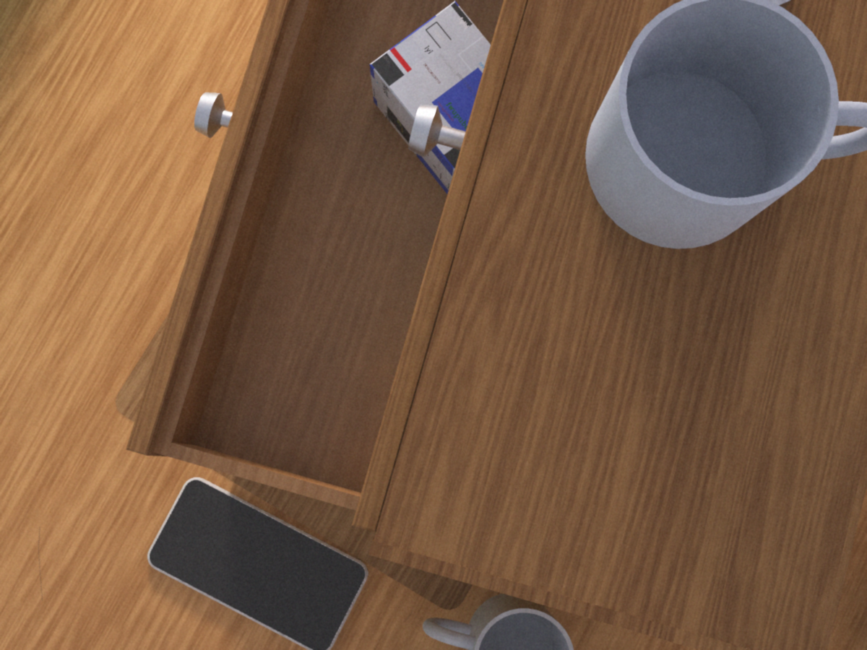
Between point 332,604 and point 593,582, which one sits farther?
point 332,604

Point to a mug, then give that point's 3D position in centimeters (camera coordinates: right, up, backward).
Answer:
(715, 120), at (13.5, 9.8, -55.2)

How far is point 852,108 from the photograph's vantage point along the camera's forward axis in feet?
1.555

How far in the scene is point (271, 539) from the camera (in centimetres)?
88.8

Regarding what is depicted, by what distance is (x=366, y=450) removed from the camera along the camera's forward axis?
71.3cm

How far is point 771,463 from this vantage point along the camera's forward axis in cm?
53.6

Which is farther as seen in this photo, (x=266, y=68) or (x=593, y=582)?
(x=266, y=68)

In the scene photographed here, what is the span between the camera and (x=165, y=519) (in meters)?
0.890

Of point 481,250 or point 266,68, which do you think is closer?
point 481,250

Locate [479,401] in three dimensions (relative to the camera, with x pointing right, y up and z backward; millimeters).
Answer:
(21, -36, -537)

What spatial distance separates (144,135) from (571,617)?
0.514 m

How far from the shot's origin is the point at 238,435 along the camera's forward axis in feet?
2.340

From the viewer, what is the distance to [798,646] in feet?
1.725

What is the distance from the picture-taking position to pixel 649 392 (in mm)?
539

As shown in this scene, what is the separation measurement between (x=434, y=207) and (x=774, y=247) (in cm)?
24.9

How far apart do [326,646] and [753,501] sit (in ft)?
1.465

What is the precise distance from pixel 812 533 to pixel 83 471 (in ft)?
1.908

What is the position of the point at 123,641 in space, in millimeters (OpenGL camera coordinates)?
(-239, -244, -885)
